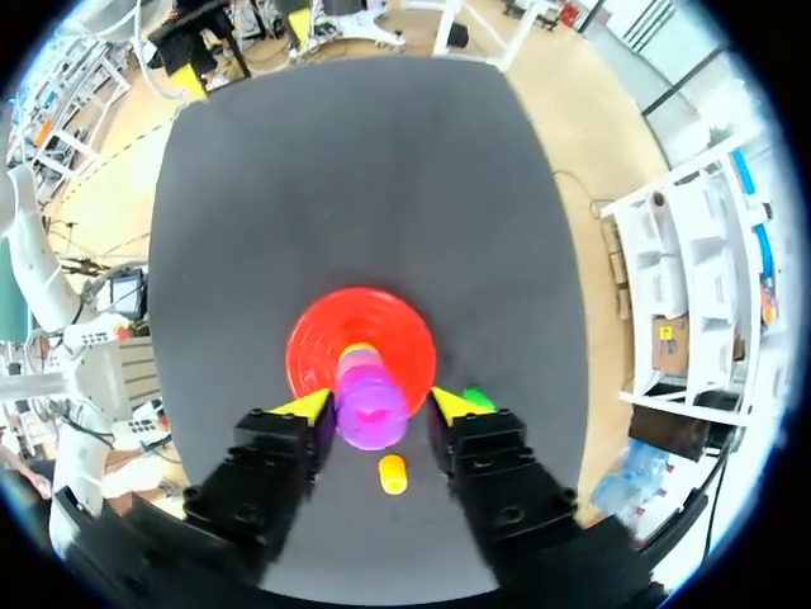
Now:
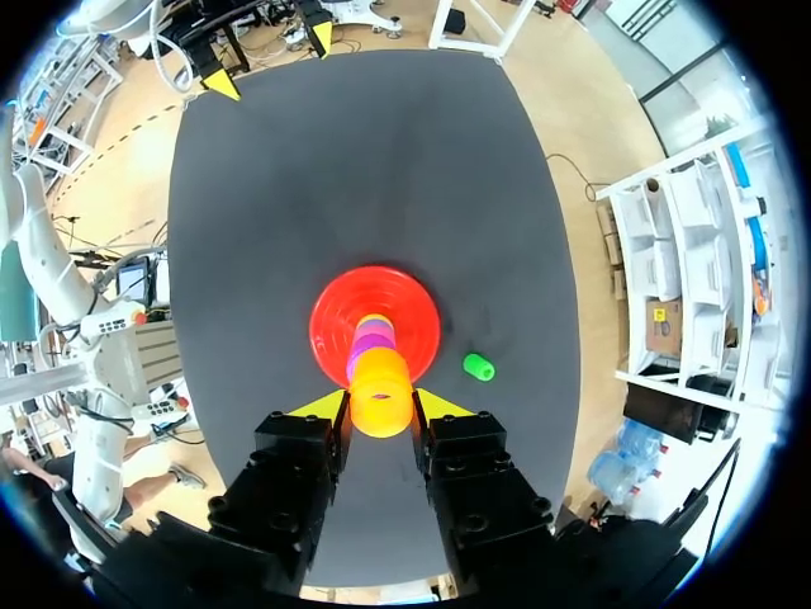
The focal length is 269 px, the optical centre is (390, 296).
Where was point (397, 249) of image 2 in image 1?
[388, 269]
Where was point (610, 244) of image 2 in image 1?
[615, 262]
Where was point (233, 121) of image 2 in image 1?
[223, 130]
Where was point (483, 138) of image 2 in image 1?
[485, 148]
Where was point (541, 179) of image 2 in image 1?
[549, 192]
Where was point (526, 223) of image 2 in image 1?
[533, 241]
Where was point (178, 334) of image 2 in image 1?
[156, 352]
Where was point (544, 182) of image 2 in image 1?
[551, 195]
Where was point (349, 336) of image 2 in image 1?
[332, 366]
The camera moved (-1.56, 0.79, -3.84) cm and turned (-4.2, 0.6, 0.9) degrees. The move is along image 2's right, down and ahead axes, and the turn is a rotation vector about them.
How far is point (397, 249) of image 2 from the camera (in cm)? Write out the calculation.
In image 1: (388, 269)
Lens distortion: small
Without the rotation = (388, 269) rotated by (4.2, -0.6, -0.9) degrees = (385, 249)
Shift in x = 385 − 397 = -12 px
Pixels from centre = 385 − 390 = -5 px
Depth = (focal length × move right − pixels from centre × move ahead) / shift = (269 × (-1.56) − (-5) × (-3.84)) / (-12) = (-419.64 − 19.2) / (-12) = -438.84 / (-12) = 36.6 cm
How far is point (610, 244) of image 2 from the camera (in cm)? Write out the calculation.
In image 1: (615, 262)
Lens distortion: too large to triangulate
Estimated depth ≈ 112.6 cm
